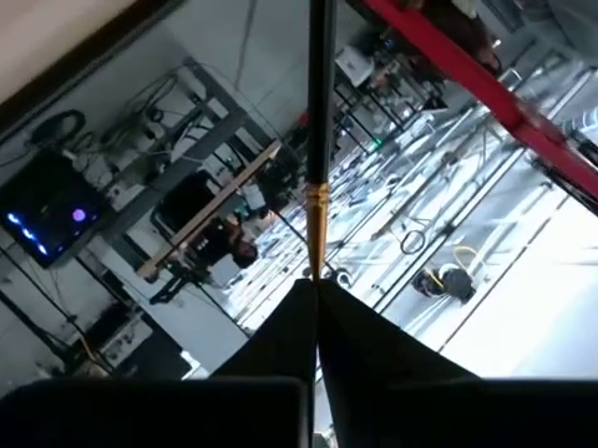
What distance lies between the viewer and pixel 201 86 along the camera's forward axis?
8.320 feet

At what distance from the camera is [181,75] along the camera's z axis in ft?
8.156

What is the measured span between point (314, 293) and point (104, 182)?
2.620 meters

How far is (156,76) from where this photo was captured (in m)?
2.452

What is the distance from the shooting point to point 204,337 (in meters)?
3.248

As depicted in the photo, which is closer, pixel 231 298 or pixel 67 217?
pixel 67 217

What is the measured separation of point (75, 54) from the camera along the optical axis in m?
0.335

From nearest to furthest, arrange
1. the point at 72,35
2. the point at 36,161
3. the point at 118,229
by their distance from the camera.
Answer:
the point at 72,35 < the point at 36,161 < the point at 118,229

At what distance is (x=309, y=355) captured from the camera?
6.6 cm

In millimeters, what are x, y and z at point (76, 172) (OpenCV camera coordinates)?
(-1319, -305, 2307)

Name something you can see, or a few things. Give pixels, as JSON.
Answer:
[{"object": "thin paintbrush", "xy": [314, 148]}]

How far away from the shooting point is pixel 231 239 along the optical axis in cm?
295.0

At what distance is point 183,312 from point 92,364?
30.28 inches

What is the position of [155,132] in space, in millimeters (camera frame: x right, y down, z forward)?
(-905, -573, 2481)

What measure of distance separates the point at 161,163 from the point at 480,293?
2858mm

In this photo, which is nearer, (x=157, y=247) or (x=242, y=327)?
(x=157, y=247)

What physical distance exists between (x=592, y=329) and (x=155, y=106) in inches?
128.10

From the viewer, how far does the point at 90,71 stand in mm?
345
